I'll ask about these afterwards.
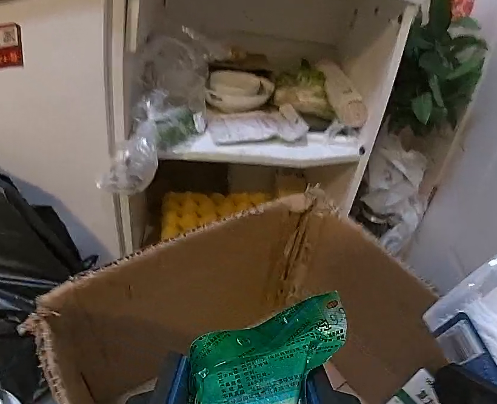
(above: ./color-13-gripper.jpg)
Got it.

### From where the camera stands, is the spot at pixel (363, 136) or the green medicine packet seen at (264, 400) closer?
The green medicine packet seen at (264, 400) is the nearer one.

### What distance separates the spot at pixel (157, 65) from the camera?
Close to 27.3 inches.

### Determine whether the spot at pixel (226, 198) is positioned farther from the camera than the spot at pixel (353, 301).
Yep.

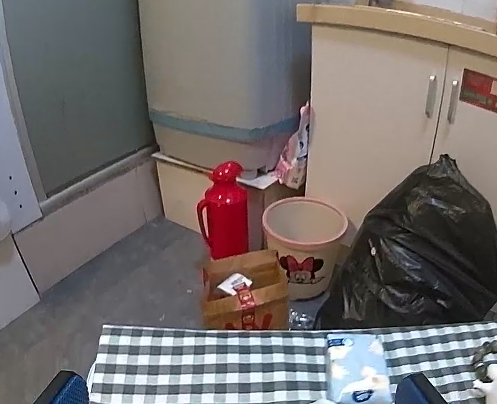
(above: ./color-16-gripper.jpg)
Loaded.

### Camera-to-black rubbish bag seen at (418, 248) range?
Somewhere near 31.2 inches.

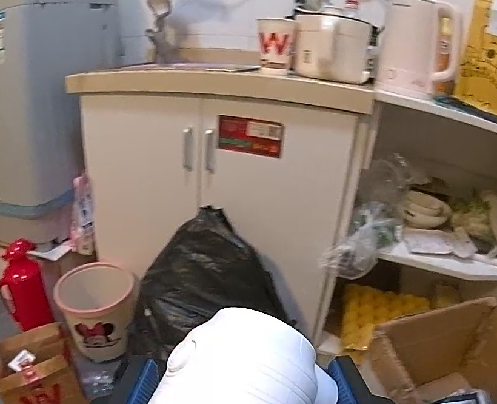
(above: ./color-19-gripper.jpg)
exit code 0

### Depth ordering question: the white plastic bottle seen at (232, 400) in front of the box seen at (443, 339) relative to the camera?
Yep.

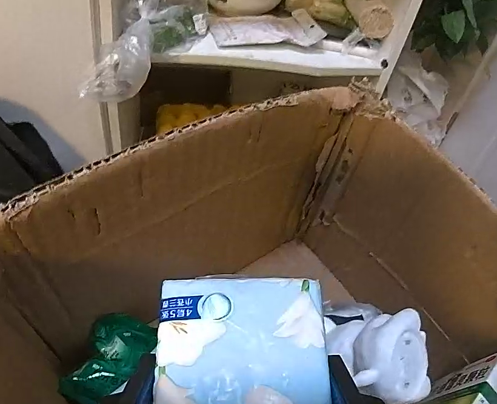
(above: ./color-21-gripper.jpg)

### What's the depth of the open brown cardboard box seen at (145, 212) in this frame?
It's about 6.5 inches away.

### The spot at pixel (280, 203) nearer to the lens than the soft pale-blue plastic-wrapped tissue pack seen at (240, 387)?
Nope.

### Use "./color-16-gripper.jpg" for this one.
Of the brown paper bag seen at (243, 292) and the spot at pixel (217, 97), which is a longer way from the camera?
The spot at pixel (217, 97), it's more distant.

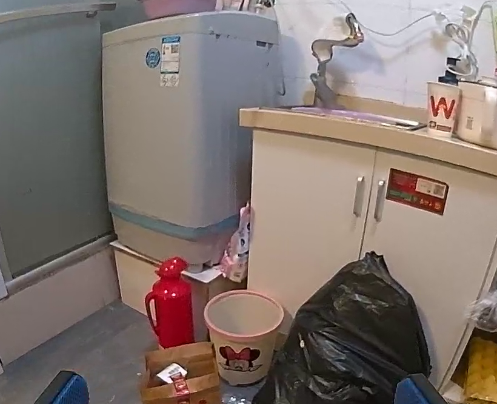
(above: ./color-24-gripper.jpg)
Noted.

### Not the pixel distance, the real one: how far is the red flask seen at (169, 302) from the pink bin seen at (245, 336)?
About 9.9 inches, straight-line.

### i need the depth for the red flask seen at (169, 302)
I'd say 41.8 inches.

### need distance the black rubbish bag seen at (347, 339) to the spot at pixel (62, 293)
Around 40.5 inches.

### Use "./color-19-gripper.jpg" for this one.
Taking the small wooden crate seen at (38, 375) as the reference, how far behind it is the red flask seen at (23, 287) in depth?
9.3 inches.

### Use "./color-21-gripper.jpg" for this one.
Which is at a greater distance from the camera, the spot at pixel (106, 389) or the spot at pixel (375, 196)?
The spot at pixel (375, 196), I'd say.

